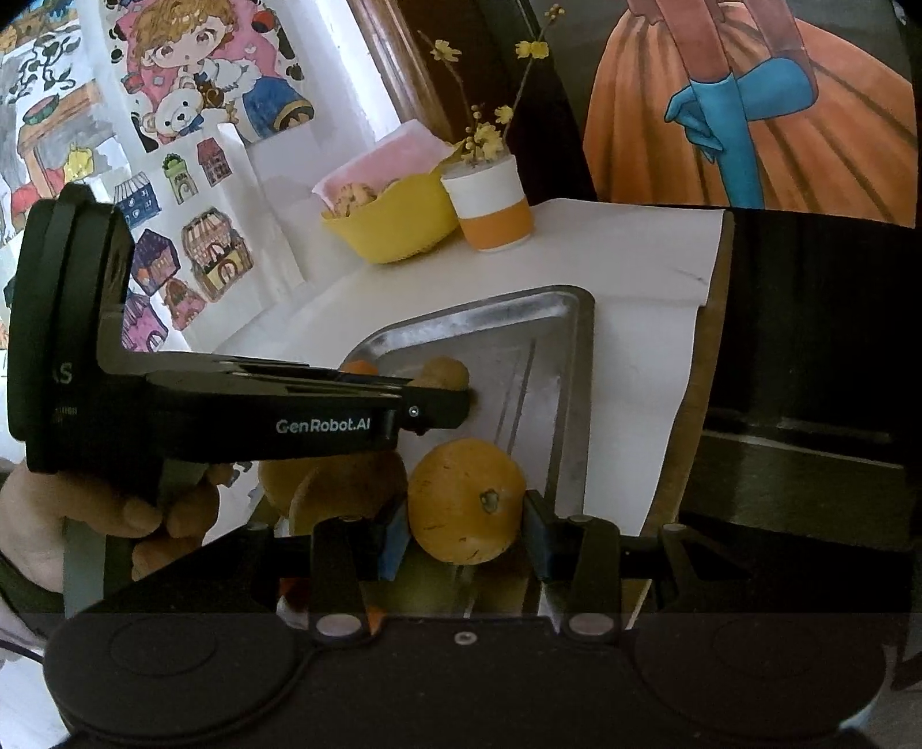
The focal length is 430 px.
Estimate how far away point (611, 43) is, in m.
0.465
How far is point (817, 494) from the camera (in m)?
0.660
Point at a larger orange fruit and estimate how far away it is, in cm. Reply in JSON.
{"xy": [465, 492], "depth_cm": 13.0}
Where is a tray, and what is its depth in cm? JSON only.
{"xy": [526, 344], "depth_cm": 28.4}
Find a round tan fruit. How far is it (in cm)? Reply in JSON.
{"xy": [350, 484], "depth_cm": 16.7}
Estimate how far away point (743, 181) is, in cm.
50.9
